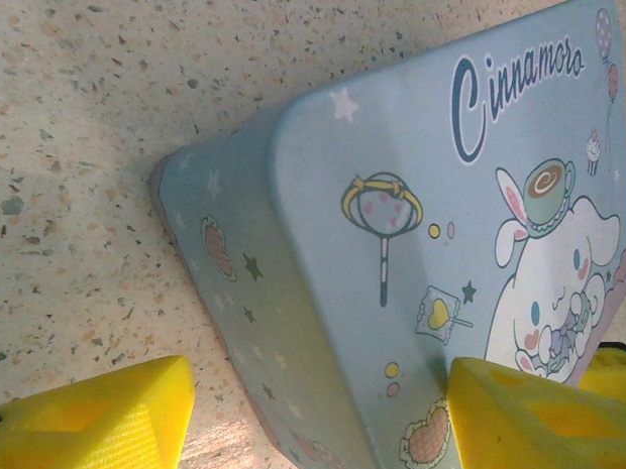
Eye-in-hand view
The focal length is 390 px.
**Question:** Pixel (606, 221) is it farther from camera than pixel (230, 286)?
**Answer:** yes

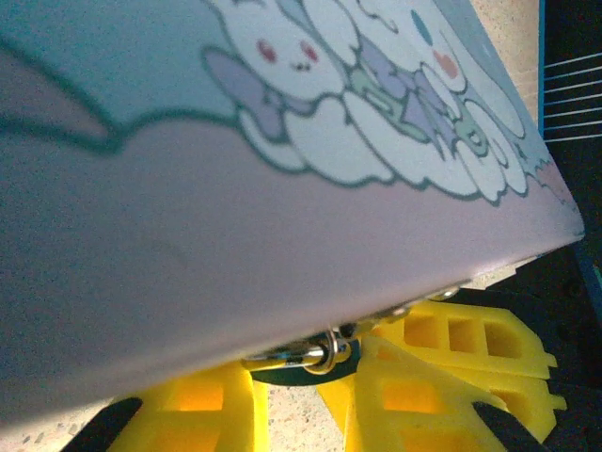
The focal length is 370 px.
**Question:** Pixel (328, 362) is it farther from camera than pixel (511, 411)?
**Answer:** no

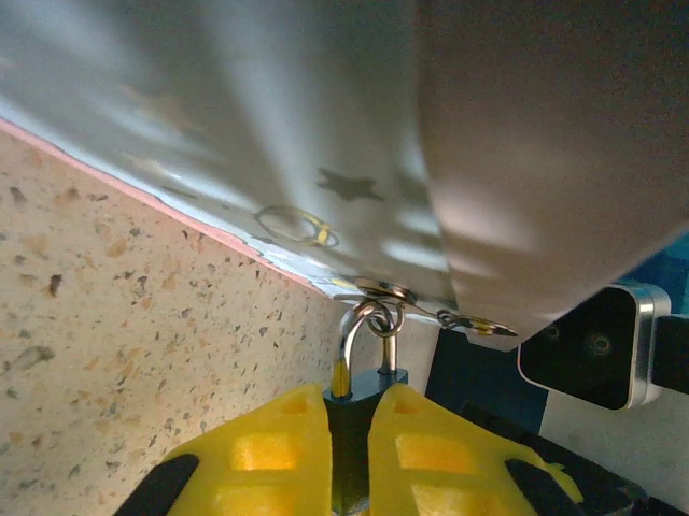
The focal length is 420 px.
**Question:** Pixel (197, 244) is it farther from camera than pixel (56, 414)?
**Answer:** yes

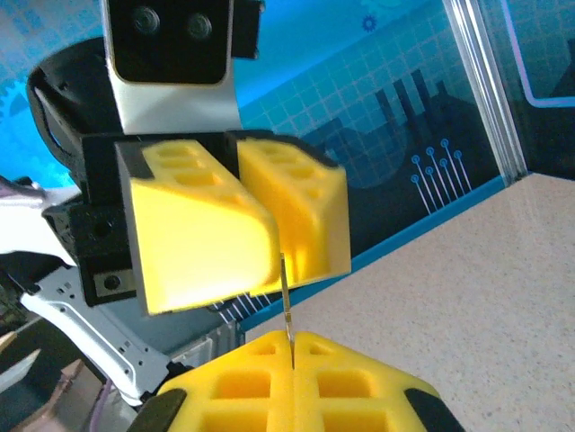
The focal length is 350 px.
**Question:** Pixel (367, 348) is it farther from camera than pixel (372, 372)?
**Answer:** yes

